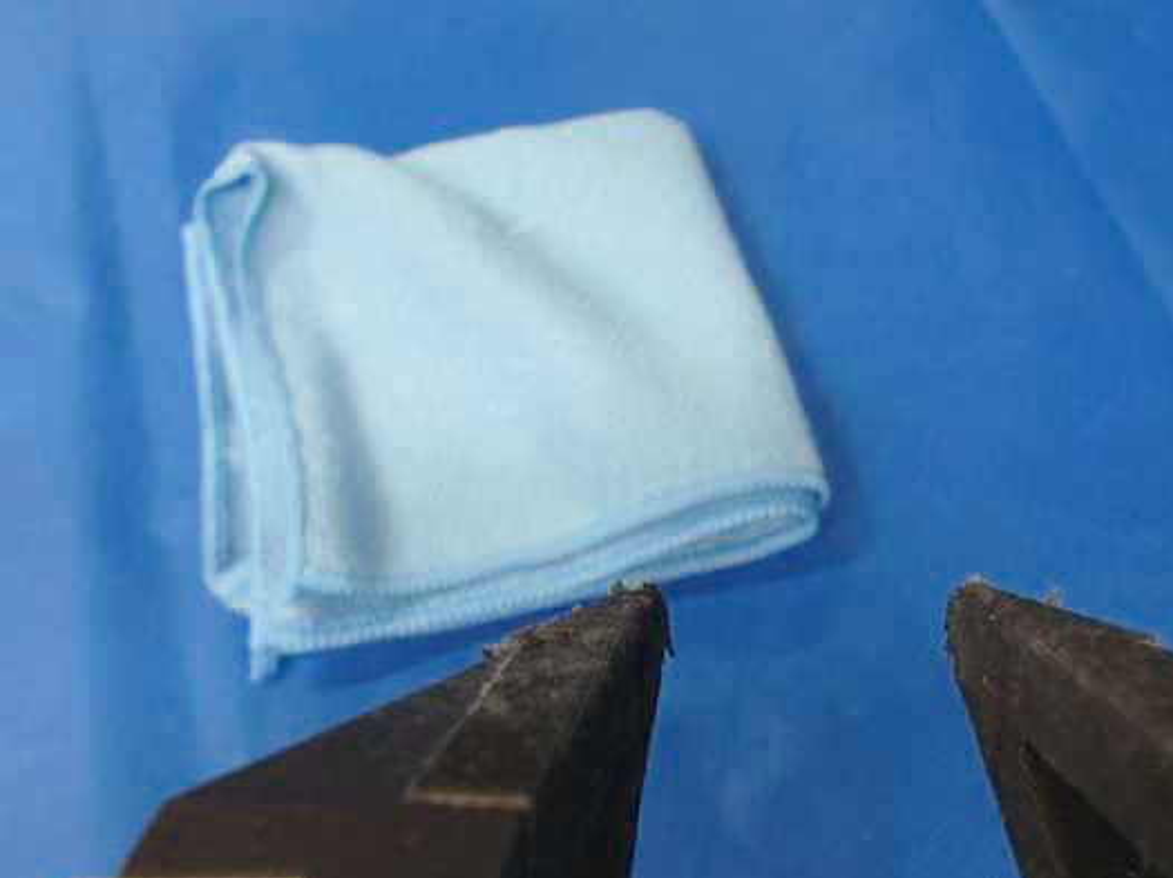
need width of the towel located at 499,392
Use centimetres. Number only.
14.8
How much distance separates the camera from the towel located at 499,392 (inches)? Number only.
14.5
